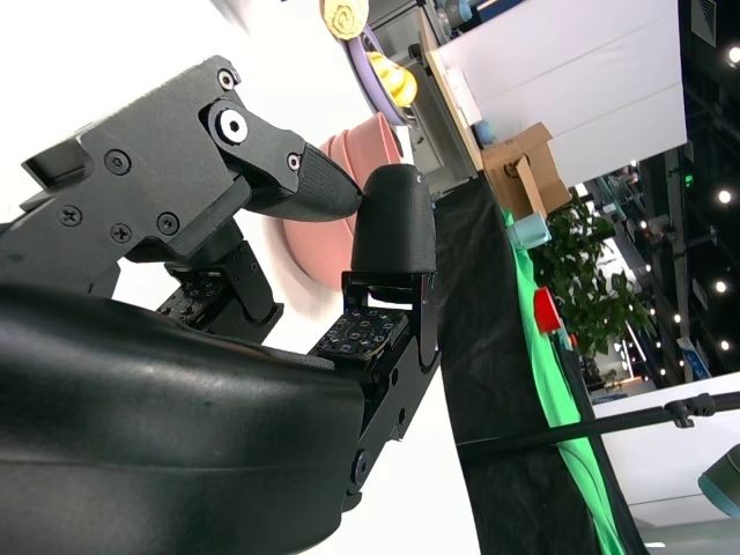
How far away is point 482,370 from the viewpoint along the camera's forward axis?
88.3 cm

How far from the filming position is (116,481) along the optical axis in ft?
0.167

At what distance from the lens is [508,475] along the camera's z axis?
78.0 cm

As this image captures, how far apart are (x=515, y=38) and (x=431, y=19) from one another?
355 millimetres

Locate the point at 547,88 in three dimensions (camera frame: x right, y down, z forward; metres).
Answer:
(0.757, -0.832, 1.965)

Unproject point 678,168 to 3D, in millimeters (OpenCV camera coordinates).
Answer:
(2731, -1002, 4038)

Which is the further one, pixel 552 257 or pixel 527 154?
pixel 552 257

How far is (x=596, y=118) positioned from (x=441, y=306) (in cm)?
159.9

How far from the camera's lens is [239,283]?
0.385 ft

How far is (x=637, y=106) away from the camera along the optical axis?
204.7 cm

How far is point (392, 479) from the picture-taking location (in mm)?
340

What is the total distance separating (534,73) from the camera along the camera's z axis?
6.309 feet

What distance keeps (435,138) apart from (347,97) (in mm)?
1308

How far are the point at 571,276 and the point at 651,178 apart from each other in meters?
1.600

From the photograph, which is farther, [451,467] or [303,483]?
[451,467]

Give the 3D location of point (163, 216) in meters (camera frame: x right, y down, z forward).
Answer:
(-0.037, -0.011, 0.080)

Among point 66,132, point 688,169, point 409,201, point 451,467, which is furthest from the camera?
point 688,169

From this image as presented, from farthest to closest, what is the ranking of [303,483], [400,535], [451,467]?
[451,467]
[400,535]
[303,483]

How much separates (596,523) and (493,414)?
228mm

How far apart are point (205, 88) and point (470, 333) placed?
886mm

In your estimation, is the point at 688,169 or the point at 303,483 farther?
the point at 688,169

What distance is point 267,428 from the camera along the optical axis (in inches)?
2.66

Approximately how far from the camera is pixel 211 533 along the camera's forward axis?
0.061m
